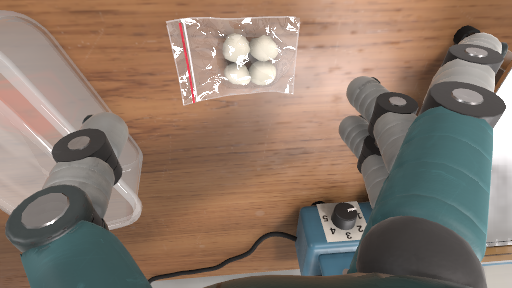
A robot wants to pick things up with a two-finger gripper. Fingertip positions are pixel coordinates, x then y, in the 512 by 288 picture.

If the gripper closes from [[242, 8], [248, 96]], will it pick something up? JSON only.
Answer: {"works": true}

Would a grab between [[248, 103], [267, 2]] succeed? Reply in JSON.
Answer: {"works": true}

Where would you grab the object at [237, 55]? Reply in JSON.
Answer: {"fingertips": [[207, 57], [290, 57]]}

